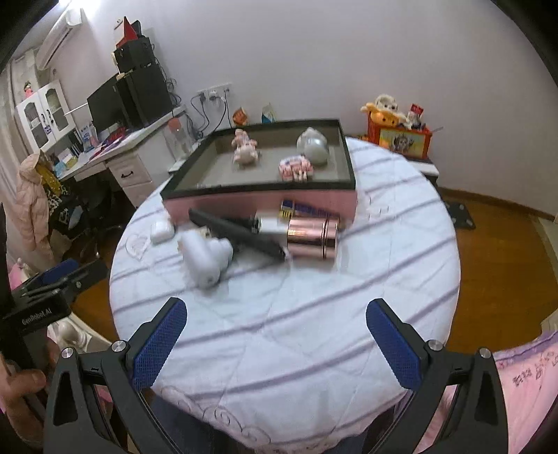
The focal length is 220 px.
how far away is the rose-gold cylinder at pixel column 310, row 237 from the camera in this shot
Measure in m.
0.219 metres
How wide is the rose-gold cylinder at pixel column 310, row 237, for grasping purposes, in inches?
2.0 inches
